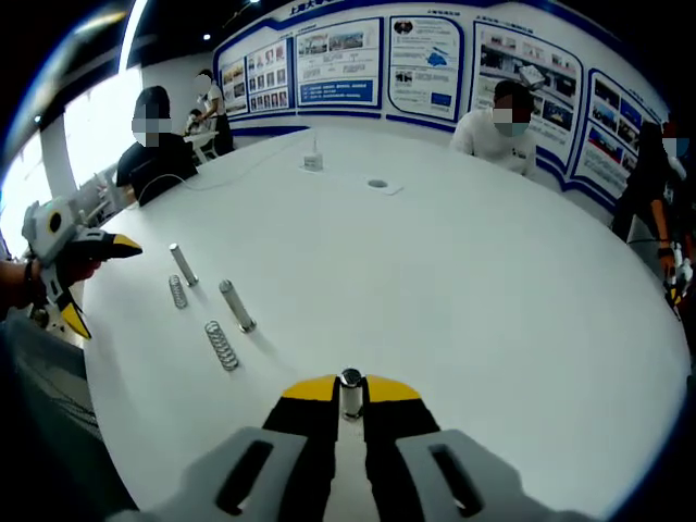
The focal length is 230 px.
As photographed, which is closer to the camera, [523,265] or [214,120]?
[523,265]

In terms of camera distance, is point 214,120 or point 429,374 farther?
point 214,120

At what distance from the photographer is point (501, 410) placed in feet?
0.45

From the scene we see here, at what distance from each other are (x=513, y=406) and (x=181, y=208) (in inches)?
25.30

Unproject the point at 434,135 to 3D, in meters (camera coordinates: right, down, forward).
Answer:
(0.751, -1.209, 1.742)

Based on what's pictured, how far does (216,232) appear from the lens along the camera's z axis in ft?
1.05

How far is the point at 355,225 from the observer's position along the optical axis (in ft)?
1.07

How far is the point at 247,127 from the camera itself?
306.7cm

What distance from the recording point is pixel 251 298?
22.7cm

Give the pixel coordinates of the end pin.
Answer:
(351, 396)

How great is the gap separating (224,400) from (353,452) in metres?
0.11

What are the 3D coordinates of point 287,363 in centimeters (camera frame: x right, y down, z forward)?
(-5.4, 8.1, 17.6)

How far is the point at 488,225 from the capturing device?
34.8cm

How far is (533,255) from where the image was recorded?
293 mm

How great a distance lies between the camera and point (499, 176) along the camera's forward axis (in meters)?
0.59

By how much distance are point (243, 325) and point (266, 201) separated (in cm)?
27.0

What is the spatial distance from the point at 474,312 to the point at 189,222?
1.563ft

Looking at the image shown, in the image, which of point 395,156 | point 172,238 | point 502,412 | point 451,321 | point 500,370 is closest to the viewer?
point 502,412
